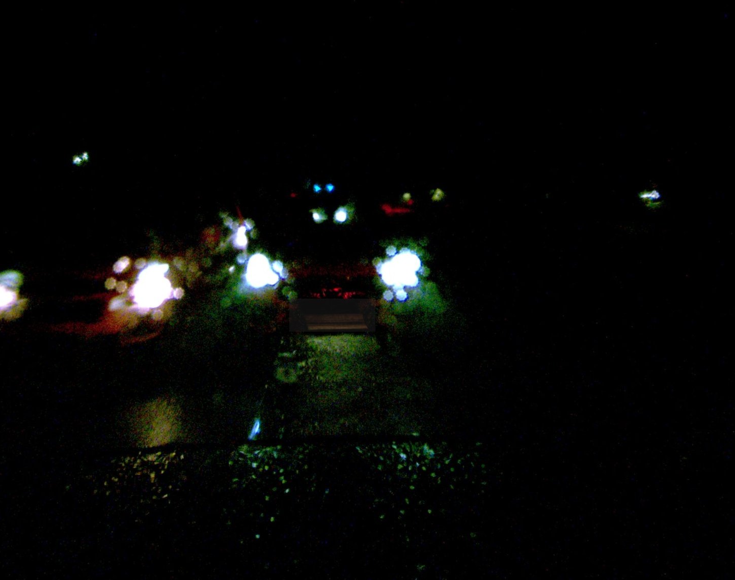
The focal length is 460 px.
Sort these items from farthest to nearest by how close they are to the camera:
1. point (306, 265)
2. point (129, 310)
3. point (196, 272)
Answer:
point (196, 272) > point (306, 265) > point (129, 310)

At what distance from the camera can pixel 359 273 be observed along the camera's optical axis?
465 centimetres

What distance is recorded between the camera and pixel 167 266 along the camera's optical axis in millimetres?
4731

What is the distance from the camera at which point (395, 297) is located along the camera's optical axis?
4792mm

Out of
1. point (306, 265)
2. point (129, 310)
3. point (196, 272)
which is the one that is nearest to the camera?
point (129, 310)

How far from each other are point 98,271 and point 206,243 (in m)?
1.30

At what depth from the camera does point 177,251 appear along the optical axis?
4.78 m

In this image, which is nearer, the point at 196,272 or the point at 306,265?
the point at 306,265

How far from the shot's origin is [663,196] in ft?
252

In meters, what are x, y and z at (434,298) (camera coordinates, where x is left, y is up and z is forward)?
(-1.10, -0.14, 7.96)

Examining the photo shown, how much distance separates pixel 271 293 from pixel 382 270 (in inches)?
45.6

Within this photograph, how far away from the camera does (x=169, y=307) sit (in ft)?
14.9

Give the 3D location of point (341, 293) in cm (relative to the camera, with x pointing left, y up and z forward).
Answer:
(25, -4, 441)

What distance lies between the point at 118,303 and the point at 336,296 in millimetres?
2023

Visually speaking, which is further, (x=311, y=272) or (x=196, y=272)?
(x=196, y=272)

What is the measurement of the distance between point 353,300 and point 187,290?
187cm

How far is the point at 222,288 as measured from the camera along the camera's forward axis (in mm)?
6236

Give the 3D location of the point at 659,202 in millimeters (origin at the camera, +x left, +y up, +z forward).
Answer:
(-47430, 14248, 77649)

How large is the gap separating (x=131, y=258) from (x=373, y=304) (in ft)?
7.88

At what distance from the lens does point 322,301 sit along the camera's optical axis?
4.48 m

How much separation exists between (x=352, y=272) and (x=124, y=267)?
7.60ft

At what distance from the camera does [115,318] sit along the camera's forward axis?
420cm

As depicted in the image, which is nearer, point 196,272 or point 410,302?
point 410,302
